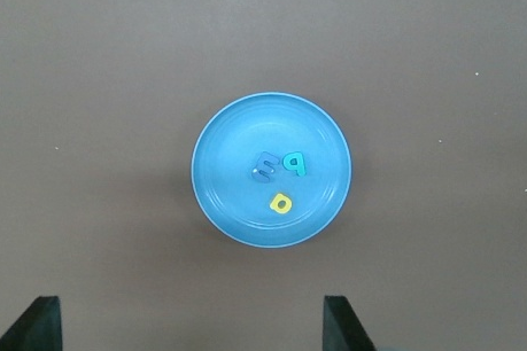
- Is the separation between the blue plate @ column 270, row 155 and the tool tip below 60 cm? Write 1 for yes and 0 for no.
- 1
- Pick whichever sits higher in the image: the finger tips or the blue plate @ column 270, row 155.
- the blue plate @ column 270, row 155
